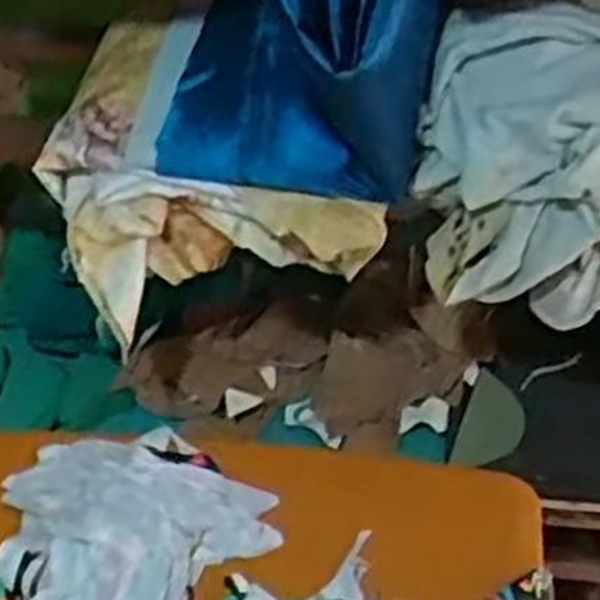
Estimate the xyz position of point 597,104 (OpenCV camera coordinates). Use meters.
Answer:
(0.182, -0.119, 0.662)

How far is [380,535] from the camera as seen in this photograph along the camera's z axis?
0.771 meters

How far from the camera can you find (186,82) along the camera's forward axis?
76.5 cm

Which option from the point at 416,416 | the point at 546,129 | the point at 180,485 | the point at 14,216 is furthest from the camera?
the point at 14,216

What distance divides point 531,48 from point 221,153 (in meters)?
0.215

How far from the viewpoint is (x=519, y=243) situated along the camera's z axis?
2.369ft

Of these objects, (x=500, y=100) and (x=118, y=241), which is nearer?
(x=500, y=100)

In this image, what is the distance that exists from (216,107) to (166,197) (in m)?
0.073

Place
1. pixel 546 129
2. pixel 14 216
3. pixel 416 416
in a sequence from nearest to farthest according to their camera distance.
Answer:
pixel 546 129
pixel 416 416
pixel 14 216

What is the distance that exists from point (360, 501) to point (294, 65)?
31.3 cm

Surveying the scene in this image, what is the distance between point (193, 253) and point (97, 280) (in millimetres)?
74

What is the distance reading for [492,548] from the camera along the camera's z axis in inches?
29.83

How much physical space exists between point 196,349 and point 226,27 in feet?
1.080

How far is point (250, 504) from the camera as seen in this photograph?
75.9 cm

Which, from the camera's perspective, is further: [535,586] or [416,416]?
[416,416]

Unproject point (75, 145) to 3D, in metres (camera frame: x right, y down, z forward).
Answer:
(-0.158, -0.108, 0.760)

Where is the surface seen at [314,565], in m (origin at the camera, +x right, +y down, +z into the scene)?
(0.011, 0.198, 0.779)

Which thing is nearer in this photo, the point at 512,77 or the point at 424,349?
the point at 512,77

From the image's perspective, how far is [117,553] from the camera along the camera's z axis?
28.78 inches

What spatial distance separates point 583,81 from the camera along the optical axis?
66.6cm

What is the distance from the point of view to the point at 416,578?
2.524ft

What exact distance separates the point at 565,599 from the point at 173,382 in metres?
0.547

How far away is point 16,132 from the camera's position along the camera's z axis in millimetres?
897
